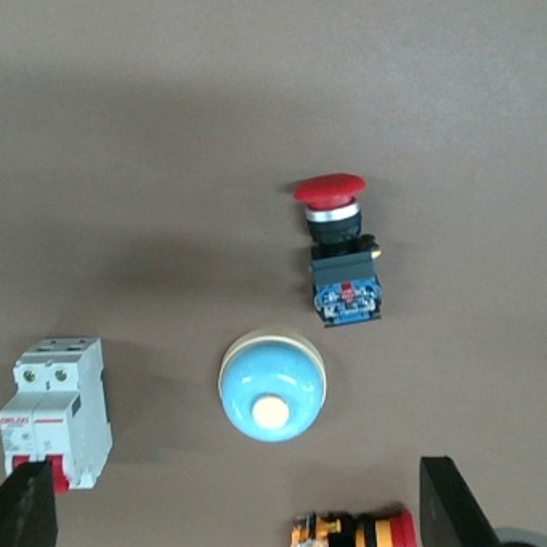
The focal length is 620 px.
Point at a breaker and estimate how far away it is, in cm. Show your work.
Location: (55, 421)
Endpoints: (46, 341), (61, 491)
Apparent span = √((61 − 46)² + (491 − 341)²) = 151 px
Actual span ≈ 8.4 cm
Depth = focal length × actual span ÷ apparent span = 620 × 8.4 ÷ 151 = 34.5 cm
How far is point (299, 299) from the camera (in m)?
0.36
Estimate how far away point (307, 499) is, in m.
0.40
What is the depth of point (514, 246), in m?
0.35
